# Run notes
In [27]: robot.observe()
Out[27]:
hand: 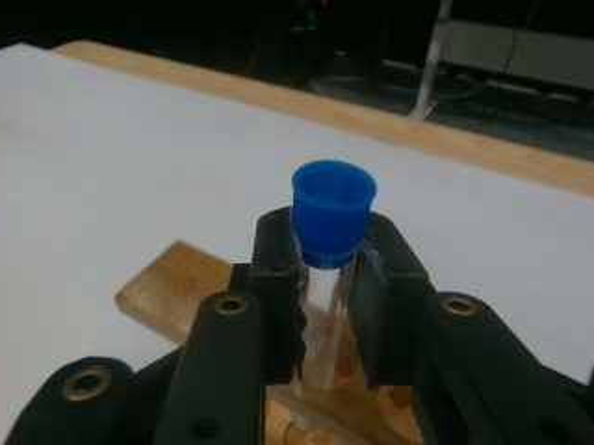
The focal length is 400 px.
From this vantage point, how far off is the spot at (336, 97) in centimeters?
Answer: 187.1 cm
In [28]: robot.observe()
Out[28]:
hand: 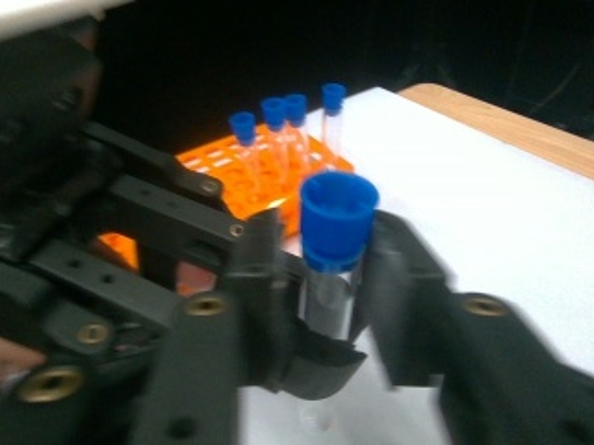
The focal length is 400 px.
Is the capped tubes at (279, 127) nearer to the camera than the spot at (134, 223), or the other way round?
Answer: The spot at (134, 223)
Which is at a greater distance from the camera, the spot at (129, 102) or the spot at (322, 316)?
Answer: The spot at (129, 102)
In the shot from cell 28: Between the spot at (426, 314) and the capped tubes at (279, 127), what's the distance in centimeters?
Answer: 21.8 cm
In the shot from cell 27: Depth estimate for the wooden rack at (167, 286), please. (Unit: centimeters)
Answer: 14.6 cm
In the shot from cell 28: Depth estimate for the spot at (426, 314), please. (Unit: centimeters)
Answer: 8.8 cm
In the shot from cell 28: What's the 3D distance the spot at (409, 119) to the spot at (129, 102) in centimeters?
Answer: 69.7 cm
